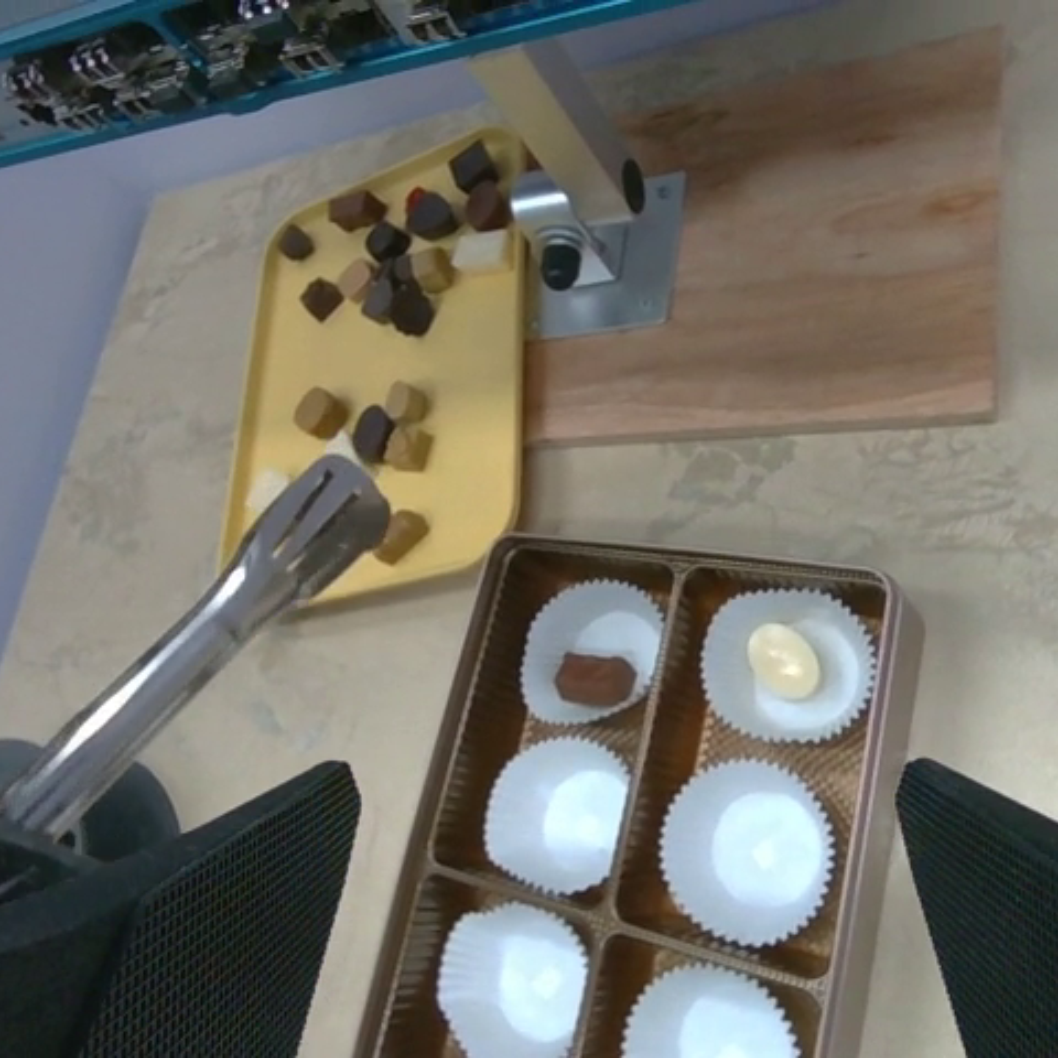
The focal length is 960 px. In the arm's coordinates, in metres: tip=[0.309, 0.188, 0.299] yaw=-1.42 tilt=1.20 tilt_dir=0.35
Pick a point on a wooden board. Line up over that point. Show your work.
Wooden board: at (829, 331)
Going straight down, the gripper lands at: (958, 889)
Gap right in the image ~ -0.023 m
Gap up in the image ~ 0.262 m
Image right, in the arm's axes = (cos(yaw), sin(yaw)) = (cos(-1.42), sin(-1.42)) = (0.150, -0.989)
Image up, in the arm's axes = (-sin(yaw), cos(yaw)) = (0.989, 0.150)
Move = gap right * image right + gap up * image up = -0.023 * (0.150, -0.989) + 0.262 * (0.989, 0.150) = (0.256, 0.062) m
New position = tip + move = (0.309, 0.188) + (0.256, 0.062) = (0.565, 0.250) m
Length of the move = sqrt(0.256**2 + 0.062**2) = 0.263 m
Lined up before moving (within 0.02 m)? 0.263 >= 0.02, so no
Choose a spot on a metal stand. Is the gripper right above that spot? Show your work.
Metal stand: at (596, 214)
Going straight down, the gripper lands at: (958, 889)
Gap right in the image ~ -0.122 m
Gap up in the image ~ 0.327 m
Image right, in the arm's axes = (cos(yaw), sin(yaw)) = (cos(-1.42), sin(-1.42)) = (0.150, -0.989)
Image up, in the arm's axes = (-sin(yaw), cos(yaw)) = (0.989, 0.150)
Move = gap right * image right + gap up * image up = -0.122 * (0.150, -0.989) + 0.327 * (0.989, 0.150) = (0.305, 0.170) m
New position = tip + move = (0.309, 0.188) + (0.305, 0.170) = (0.614, 0.358) m
Length of the move = sqrt(0.305**2 + 0.170**2) = 0.349 m
Lined up (within 0.02 m)? 0.349 >= 0.02, so no
